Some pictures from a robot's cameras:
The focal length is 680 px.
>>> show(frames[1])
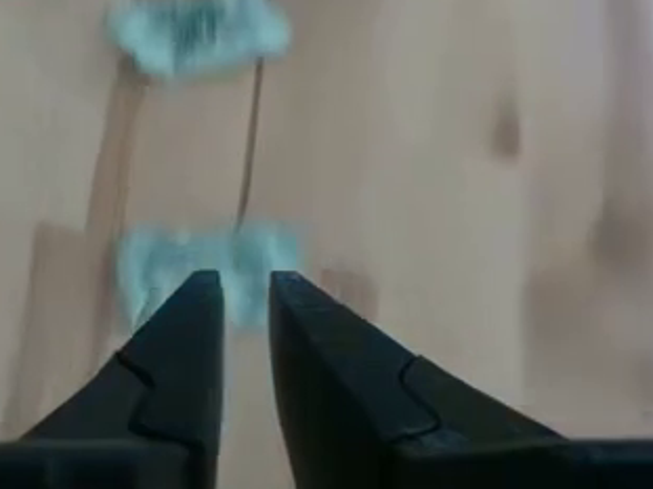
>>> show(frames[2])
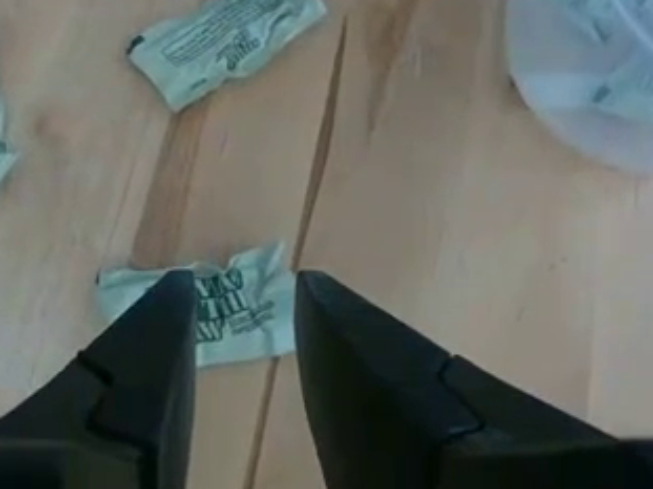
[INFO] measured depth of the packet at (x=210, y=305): 0.178 m
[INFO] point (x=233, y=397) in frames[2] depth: 0.179 m
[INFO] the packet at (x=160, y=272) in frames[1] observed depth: 0.189 m
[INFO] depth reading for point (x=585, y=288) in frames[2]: 0.212 m
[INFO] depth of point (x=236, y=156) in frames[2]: 0.193 m
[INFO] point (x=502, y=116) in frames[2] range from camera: 0.218 m
